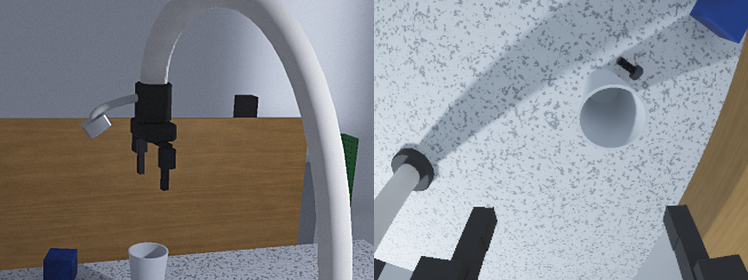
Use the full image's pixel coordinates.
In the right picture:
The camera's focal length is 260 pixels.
which direction should the robot hand go, and how much, to face the bolt at pixel x=630, y=69 straight on
[meters]
=> right 0.069 and up 0.024
Which side would I find the cup at pixel x=610, y=112 on relative to my fingers, left or right?
=> right
Need to know: does aligning with the cube at pixel x=724, y=10 require a leftward move of the jaws?
=> No
Distance the end effector must still advance to come level with the bolt at pixel x=630, y=69 in meters? Just the number.
=> 0.241
How far does the TCP still need to travel forward to reach the level of the cup at pixel x=610, y=112 in meters? Just the number.
=> 0.223
Please report the distance between the lens and the cube at pixel x=724, y=10. [meters] Just the number.
=> 0.227
